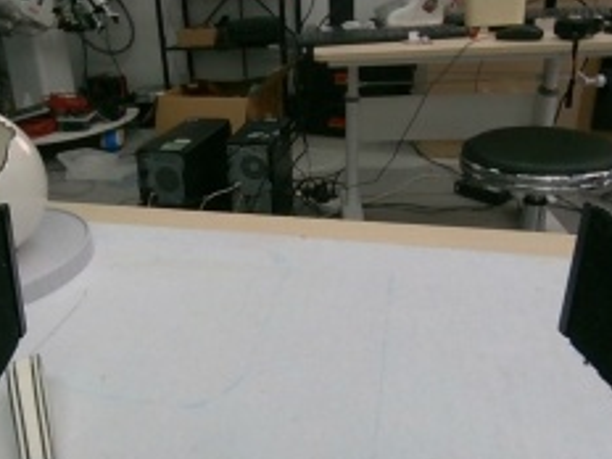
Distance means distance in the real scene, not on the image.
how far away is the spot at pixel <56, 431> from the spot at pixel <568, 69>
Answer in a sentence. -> I get 1.81 m.
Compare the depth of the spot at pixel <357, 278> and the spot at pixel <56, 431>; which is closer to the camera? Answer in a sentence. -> It's the spot at pixel <56, 431>.
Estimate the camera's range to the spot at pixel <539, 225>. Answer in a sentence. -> The camera is 1.37 m from the spot at pixel <539, 225>.
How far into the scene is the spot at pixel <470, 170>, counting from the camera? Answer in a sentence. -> The camera is 1.25 m from the spot at pixel <470, 170>.
